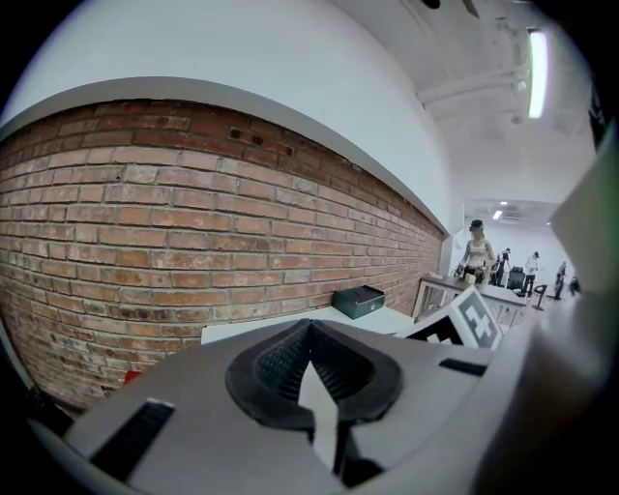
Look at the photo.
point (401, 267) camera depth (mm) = 1112
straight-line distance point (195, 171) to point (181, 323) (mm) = 477
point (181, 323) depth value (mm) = 351
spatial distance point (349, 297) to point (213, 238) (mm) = 578
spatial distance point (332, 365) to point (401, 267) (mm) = 1291
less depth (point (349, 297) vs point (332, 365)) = point (332, 365)
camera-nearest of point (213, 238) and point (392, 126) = point (213, 238)
